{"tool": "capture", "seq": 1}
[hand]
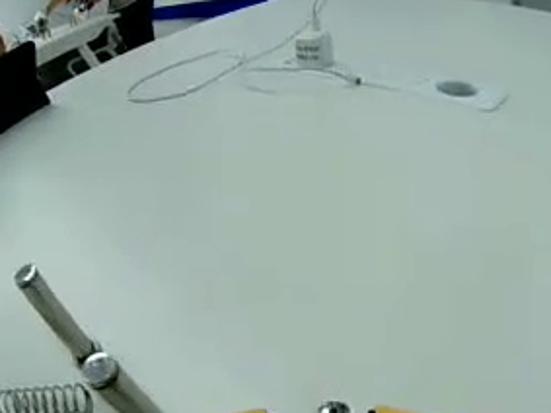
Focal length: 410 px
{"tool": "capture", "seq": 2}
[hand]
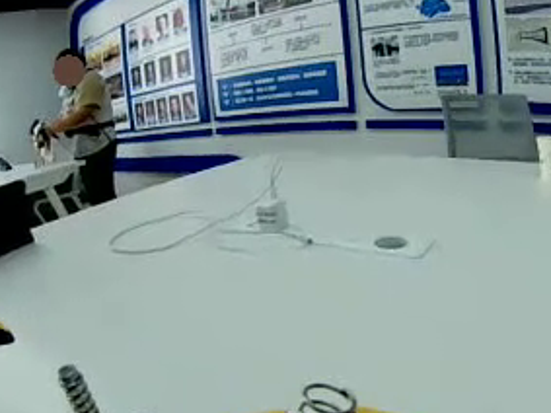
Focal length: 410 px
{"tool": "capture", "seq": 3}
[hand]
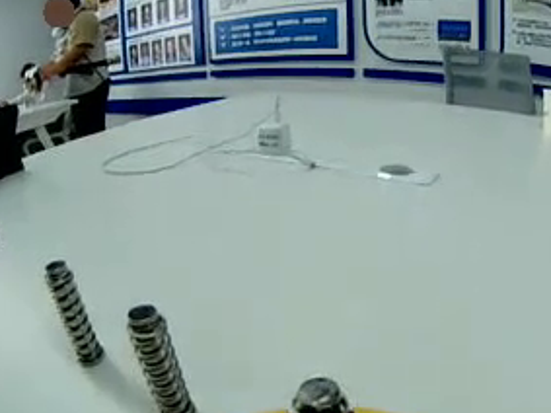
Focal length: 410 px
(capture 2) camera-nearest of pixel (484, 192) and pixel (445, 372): pixel (445, 372)
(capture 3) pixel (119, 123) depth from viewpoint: 158.9 inches
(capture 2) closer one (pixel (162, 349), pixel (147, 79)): pixel (162, 349)
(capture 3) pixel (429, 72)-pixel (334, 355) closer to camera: pixel (334, 355)
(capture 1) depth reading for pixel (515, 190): 8.7 inches
